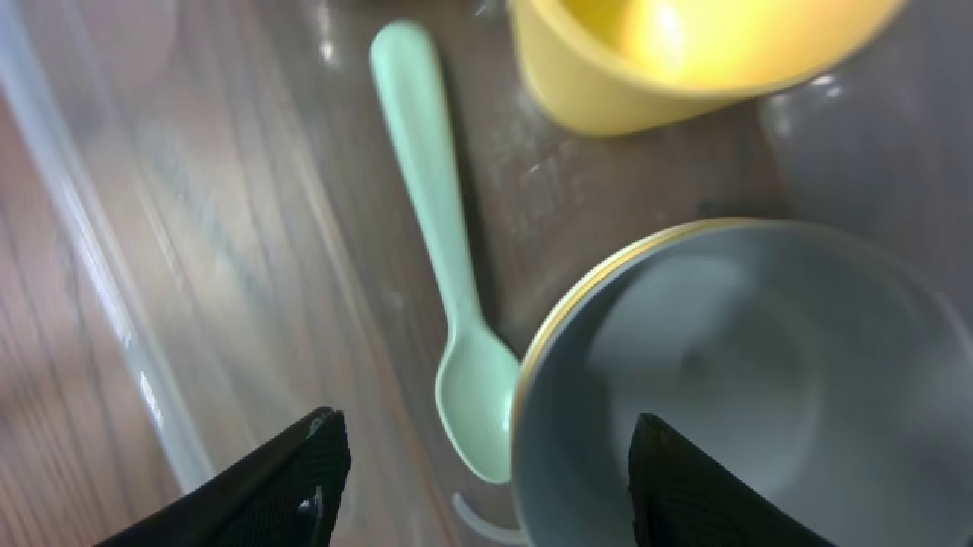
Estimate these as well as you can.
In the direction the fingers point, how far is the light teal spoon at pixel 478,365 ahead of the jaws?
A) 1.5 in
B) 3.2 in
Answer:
B)
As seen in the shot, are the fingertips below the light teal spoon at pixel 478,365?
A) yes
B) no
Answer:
A)
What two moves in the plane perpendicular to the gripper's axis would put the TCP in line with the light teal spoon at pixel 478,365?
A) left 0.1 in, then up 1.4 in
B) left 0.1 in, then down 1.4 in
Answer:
B)
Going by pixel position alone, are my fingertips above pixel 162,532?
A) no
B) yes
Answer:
B)
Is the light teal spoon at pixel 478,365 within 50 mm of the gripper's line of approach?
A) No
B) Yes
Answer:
B)
